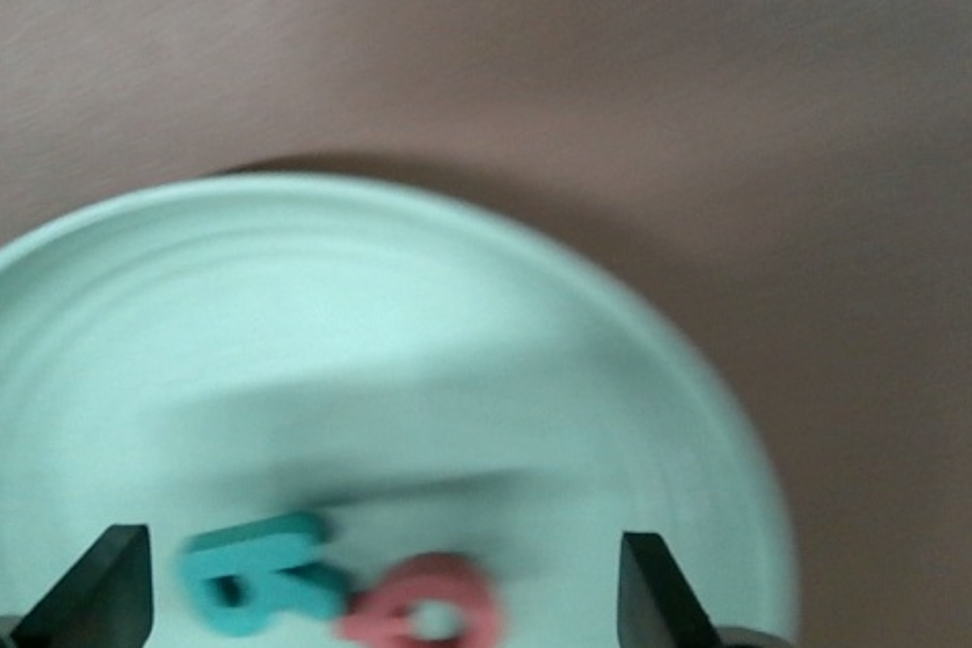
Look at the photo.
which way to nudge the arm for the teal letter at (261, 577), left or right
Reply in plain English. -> The teal letter at (261, 577) lies to the gripper's left.
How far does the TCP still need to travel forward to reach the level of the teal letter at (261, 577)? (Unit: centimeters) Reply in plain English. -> The forward offset of the teal letter at (261, 577) from the gripper's fingertips along the approach axis is 1.8 centimeters.
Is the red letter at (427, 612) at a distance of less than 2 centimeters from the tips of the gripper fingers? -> nope
